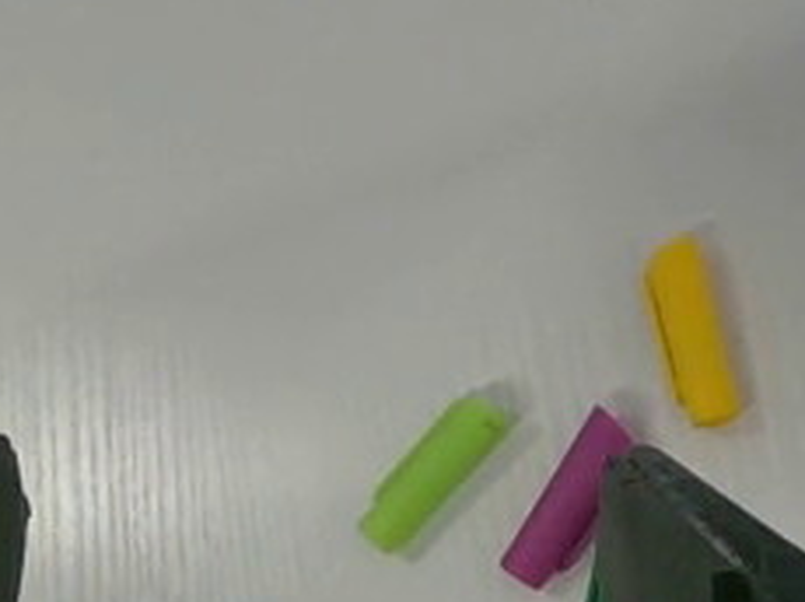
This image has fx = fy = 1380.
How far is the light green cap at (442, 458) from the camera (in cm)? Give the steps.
Real span ≈ 4.2 cm
Edges: (369, 537), (493, 404)
Apparent span = √((493 − 369)² + (537 − 404)²) = 182 px
Depth = focal length × real span / apparent span = 1380 × 4.2 / 182 = 31.8 cm
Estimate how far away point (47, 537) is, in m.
0.353
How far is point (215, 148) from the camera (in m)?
0.367
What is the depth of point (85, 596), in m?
0.345
